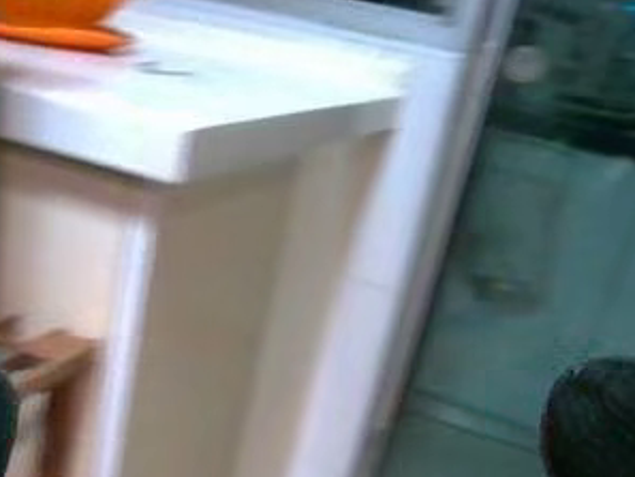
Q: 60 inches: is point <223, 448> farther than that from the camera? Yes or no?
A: No.
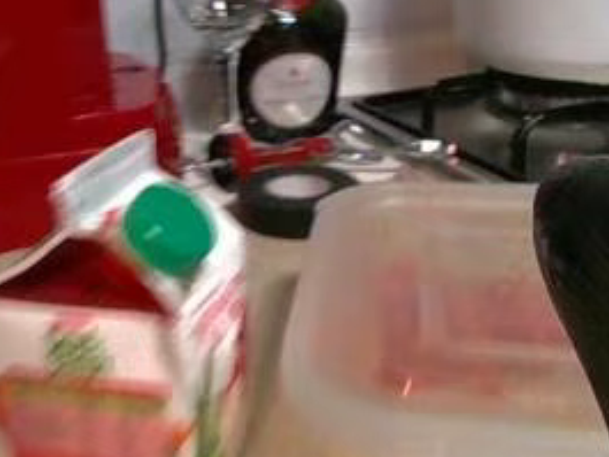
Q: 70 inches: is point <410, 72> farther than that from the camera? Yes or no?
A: No.
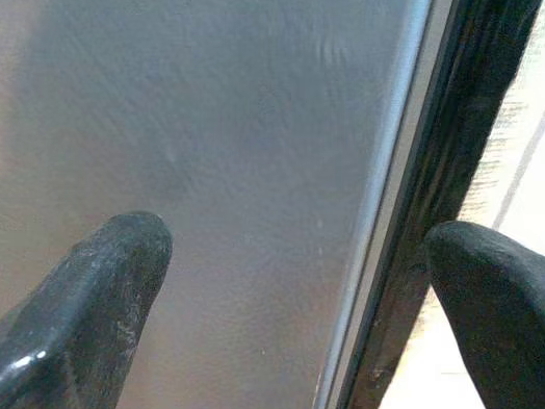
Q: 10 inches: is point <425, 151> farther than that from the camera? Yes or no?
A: No.
